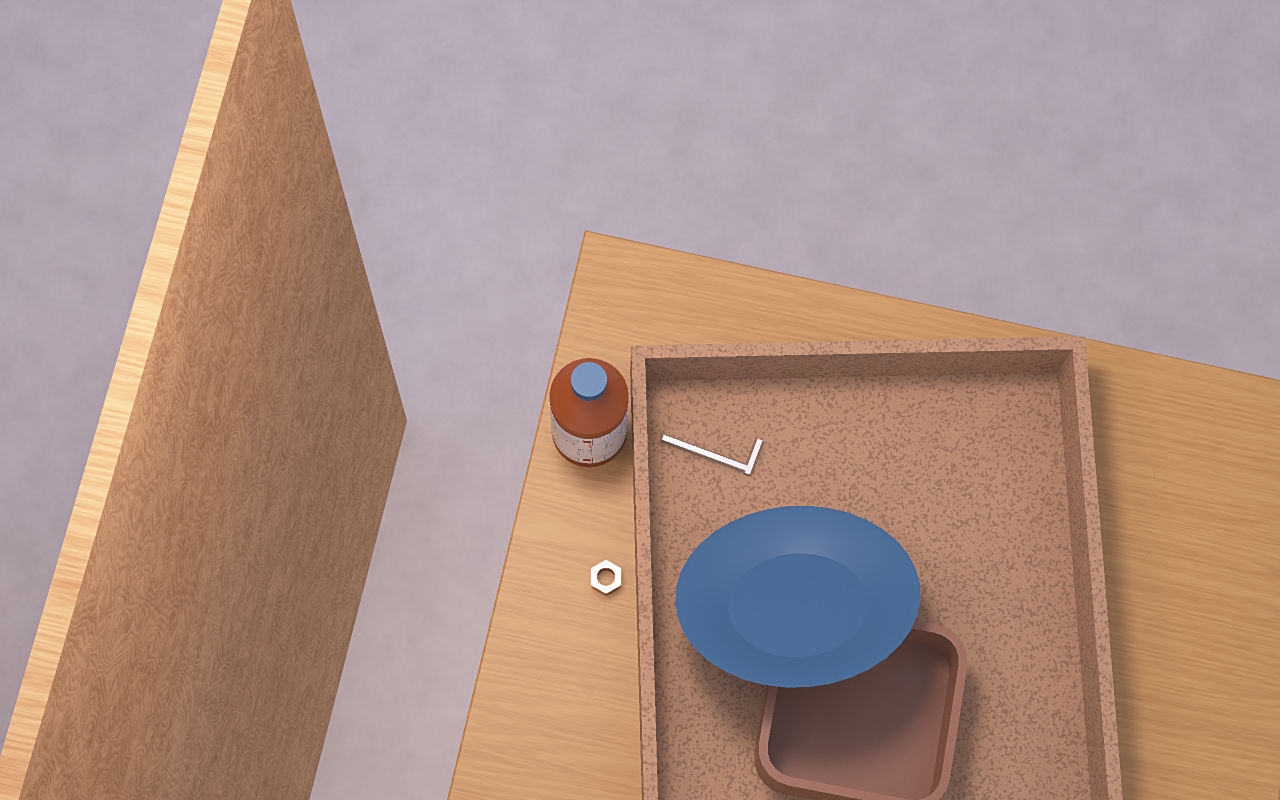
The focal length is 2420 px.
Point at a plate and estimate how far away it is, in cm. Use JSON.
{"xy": [797, 596], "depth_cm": 207.7}
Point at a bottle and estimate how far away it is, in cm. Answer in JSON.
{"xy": [589, 412], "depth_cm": 204.5}
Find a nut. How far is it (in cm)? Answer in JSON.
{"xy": [601, 568], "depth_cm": 213.3}
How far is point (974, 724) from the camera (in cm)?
211.1
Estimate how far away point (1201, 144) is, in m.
3.23
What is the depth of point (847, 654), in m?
2.02
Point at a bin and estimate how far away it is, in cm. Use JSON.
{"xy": [869, 726], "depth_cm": 210.6}
